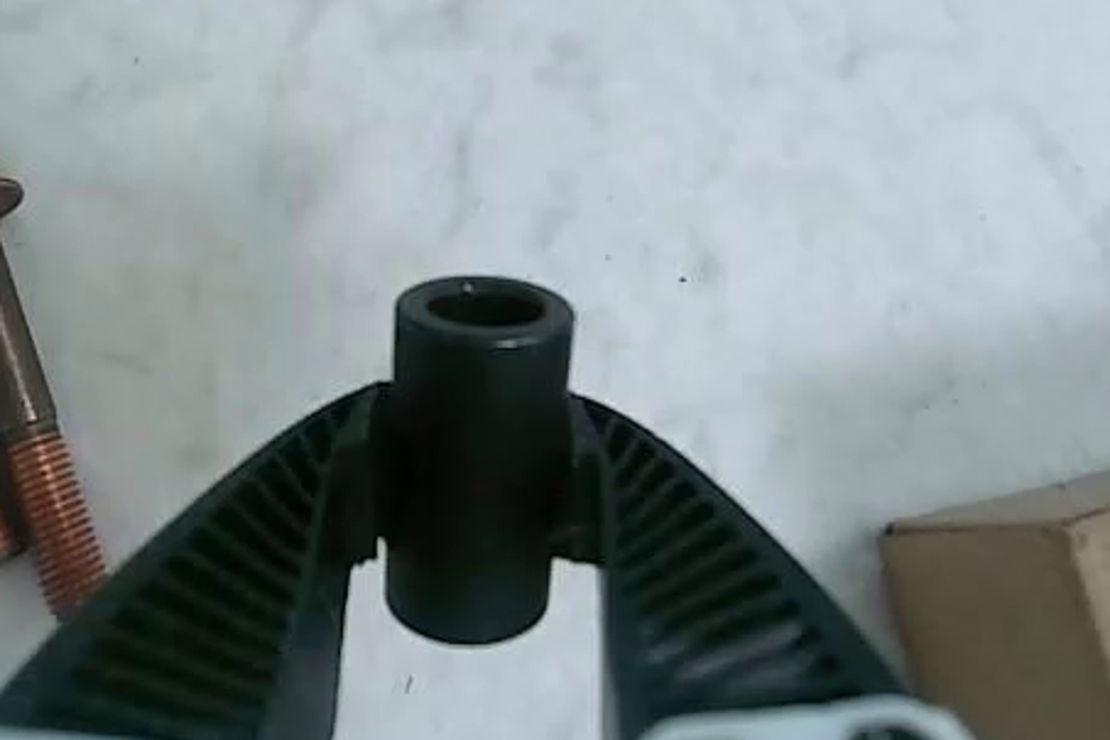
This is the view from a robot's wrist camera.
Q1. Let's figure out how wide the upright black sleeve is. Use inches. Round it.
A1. 1 inch

